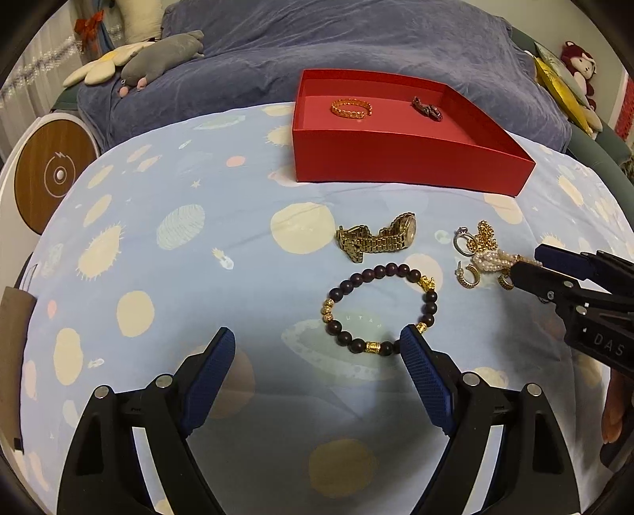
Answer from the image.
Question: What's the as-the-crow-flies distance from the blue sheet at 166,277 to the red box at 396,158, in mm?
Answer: 197

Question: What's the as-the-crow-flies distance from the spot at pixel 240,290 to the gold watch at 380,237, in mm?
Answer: 95

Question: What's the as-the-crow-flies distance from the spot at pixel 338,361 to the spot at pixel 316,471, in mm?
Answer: 62

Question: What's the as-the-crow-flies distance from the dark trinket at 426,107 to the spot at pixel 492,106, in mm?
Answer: 682

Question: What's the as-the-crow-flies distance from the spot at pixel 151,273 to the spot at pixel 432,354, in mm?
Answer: 185

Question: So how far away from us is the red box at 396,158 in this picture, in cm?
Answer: 17.7

